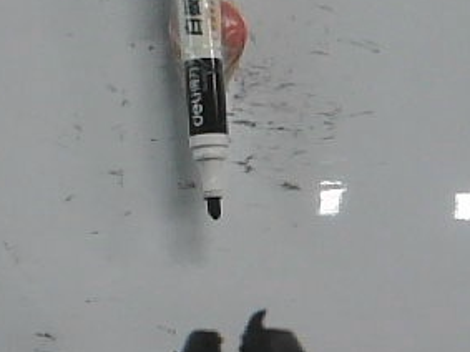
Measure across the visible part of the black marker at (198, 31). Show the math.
Real size ≈ 1.6 cm
Edge pixels: (179, 33), (222, 30)
Size in pixels = sqrt((222 - 179)^2 + (33 - 30)^2) = 43 px
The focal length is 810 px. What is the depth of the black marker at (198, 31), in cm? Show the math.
Depth = focal length * real size / size in pixels = 810 * 1.6 / 43 = 30.1 cm
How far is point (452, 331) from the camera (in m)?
0.315
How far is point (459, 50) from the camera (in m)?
0.321
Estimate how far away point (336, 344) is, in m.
0.315
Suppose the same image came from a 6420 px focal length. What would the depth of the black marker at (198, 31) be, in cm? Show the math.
Depth = focal length * real size / size in pixels = 6420 * 1.6 / 43 = 238.9 cm
